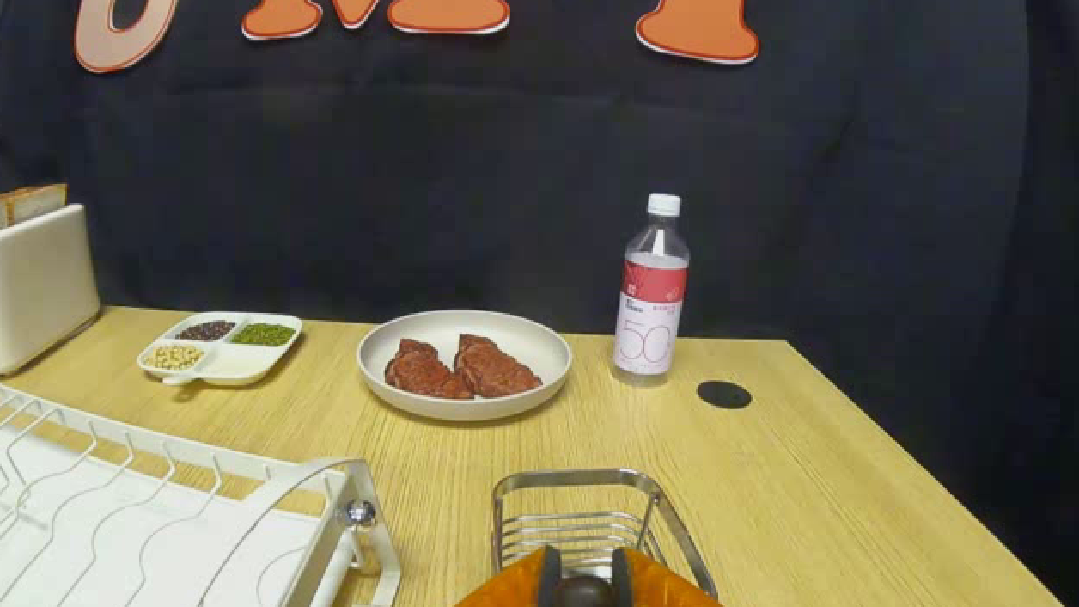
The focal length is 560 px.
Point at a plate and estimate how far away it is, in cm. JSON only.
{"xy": [523, 337], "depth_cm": 54.5}
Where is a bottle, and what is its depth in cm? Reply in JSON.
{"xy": [653, 289], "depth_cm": 47.7}
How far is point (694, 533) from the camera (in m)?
0.314
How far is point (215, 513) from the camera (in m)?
0.265
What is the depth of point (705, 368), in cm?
54.9
